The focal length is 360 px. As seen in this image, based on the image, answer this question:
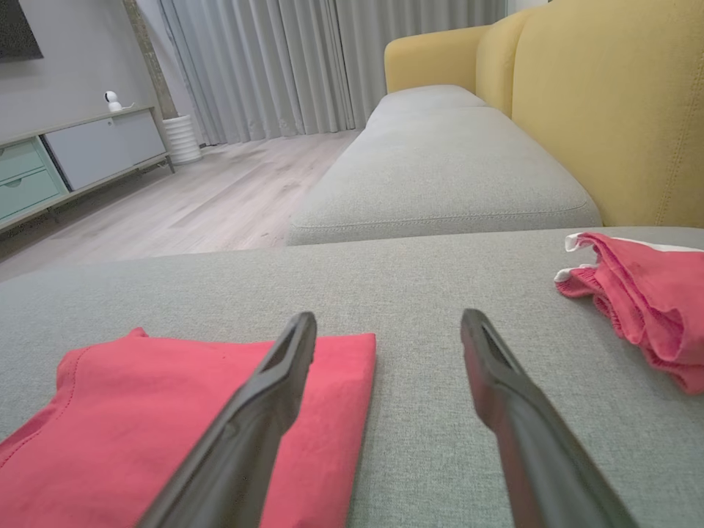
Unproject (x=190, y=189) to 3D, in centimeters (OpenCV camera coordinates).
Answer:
(-103.1, -47.3, 244.7)

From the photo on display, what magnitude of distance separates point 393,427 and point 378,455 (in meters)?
0.02

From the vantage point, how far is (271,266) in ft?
1.38

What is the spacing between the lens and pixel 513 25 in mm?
1409

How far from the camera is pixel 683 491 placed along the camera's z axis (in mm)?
145

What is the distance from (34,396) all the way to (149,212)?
2.10 metres

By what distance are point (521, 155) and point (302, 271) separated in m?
0.56

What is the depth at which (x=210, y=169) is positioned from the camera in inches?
116.32

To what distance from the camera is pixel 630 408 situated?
185 mm

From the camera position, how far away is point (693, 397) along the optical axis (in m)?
0.18

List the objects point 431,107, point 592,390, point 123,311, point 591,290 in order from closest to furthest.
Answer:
point 592,390, point 591,290, point 123,311, point 431,107

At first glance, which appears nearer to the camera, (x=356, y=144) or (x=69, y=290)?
(x=69, y=290)

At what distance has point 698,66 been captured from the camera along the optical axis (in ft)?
1.33

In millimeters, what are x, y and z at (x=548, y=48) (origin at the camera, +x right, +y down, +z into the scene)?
(512, -566, 933)

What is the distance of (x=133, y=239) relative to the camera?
5.846 feet

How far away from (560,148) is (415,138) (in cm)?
35.1

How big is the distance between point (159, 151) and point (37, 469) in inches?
122.79

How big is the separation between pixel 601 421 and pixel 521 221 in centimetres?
42.2

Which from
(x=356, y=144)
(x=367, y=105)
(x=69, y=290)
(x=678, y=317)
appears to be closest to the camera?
(x=678, y=317)

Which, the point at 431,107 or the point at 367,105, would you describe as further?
the point at 367,105

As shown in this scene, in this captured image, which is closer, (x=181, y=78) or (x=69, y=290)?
(x=69, y=290)

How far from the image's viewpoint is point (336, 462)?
0.568 ft

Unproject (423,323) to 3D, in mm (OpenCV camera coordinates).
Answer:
(56, 46, 275)
